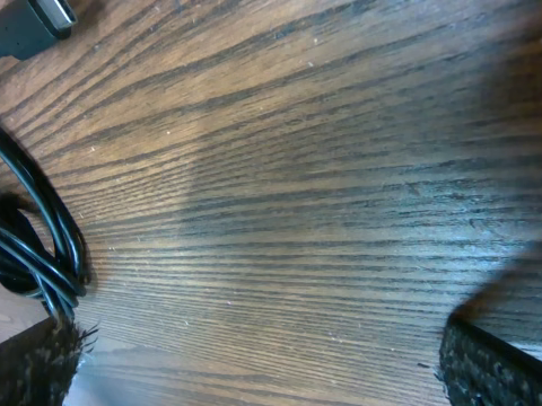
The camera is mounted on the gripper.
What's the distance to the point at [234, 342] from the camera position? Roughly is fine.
Somewhere near 6 in.
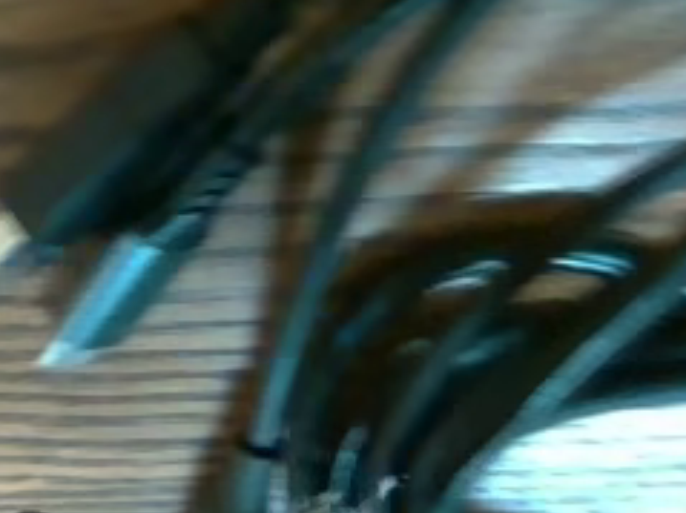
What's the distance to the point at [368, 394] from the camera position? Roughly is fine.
Somewhere near 5 in.
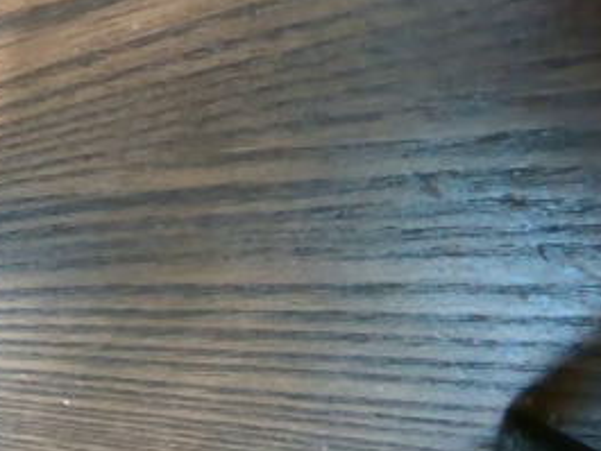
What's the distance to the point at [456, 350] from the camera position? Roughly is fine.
Somewhere near 4 in.
